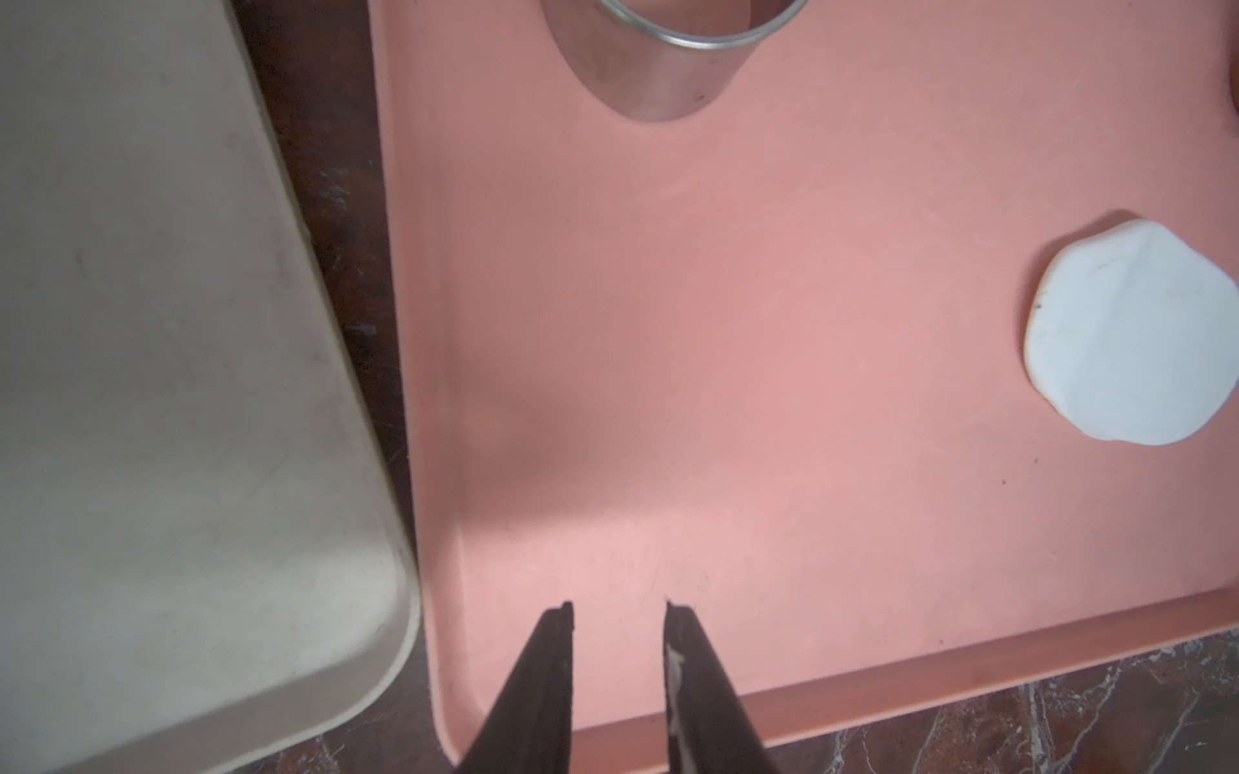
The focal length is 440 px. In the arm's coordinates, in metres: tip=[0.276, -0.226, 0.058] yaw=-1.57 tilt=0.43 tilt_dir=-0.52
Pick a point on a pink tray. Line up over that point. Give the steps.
Pink tray: at (729, 412)
Going straight down, the gripper lands at: (585, 539)
Offset right in the image ≈ 0.048 m
Offset up in the image ≈ 0.037 m
Image right, in the arm's axes = (cos(yaw), sin(yaw)) = (cos(-1.57), sin(-1.57)) = (0.001, -1.000)
Image up, in the arm's axes = (-sin(yaw), cos(yaw)) = (1.000, 0.001)
Move = offset right × image right + offset up × image up = 0.048 × (0.001, -1.000) + 0.037 × (1.000, 0.001) = (0.037, -0.048) m
Target = tip + move = (0.276, -0.226) + (0.037, -0.048) = (0.313, -0.274) m
Length of the move = √(0.037² + (-0.048)²) = 0.061 m
Lined up before the move (within 0.02 m)? 0.061 ≥ 0.02, so no
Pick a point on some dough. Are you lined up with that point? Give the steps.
Dough: at (1129, 286)
Going straight down, the gripper lands at: (585, 539)
Offset right in the image ≈ 0.208 m
Offset up in the image ≈ 0.079 m
Image right, in the arm's axes = (cos(yaw), sin(yaw)) = (cos(-1.57), sin(-1.57)) = (0.001, -1.000)
Image up, in the arm's axes = (-sin(yaw), cos(yaw)) = (1.000, 0.001)
Move = offset right × image right + offset up × image up = 0.208 × (0.001, -1.000) + 0.079 × (1.000, 0.001) = (0.079, -0.208) m
Target = tip + move = (0.276, -0.226) + (0.079, -0.208) = (0.355, -0.434) m
Length of the move = √(0.079² + (-0.208)²) = 0.222 m
Lined up (within 0.02 m)? 0.222 ≥ 0.02, so no
